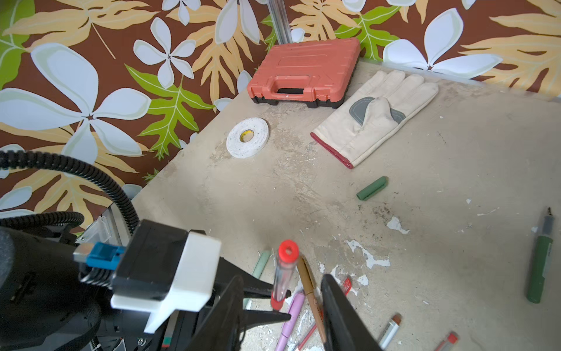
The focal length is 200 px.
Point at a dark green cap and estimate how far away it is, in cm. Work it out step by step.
Location: (372, 188)
Endpoints: (358, 198), (388, 178)
Size in the image = sqrt((388 - 358)**2 + (198 - 178)**2) = 36 px
True size ~ 6.2 cm
Distance = focal length * true size / size in the image = 200 * 6.2 / 36 = 34.4 cm
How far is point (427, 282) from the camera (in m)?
0.272
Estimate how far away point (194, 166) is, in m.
0.542
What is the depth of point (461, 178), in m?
0.321
